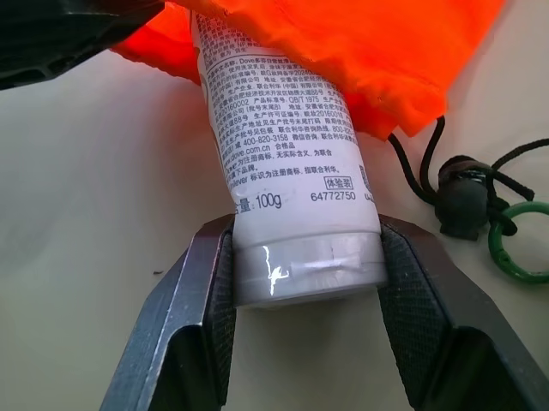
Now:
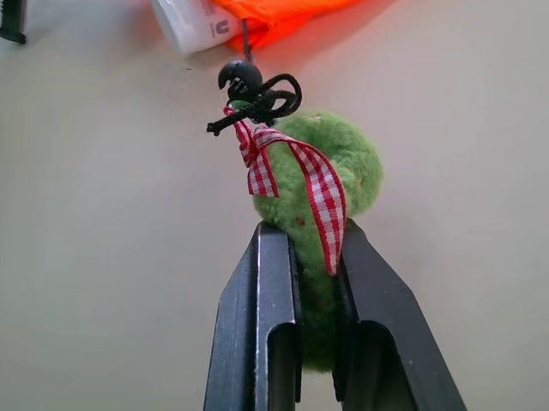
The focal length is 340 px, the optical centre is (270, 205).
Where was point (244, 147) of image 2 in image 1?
moved
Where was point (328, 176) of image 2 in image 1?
out of view
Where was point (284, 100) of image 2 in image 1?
moved
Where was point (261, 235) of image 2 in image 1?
on the gripper
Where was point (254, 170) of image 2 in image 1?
moved
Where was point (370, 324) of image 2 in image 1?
on the gripper
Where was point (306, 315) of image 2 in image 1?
on the gripper
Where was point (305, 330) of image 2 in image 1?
on the gripper
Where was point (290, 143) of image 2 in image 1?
out of view
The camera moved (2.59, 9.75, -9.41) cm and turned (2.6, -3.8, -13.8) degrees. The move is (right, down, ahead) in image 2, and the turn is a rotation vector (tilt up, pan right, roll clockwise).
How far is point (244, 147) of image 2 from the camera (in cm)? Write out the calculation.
In image 1: it moved, so can't triangulate
Estimated depth ≈ 9.0 cm
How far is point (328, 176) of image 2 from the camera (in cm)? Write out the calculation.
In image 1: out of view, so can't triangulate
Estimated depth ≈ 8.0 cm
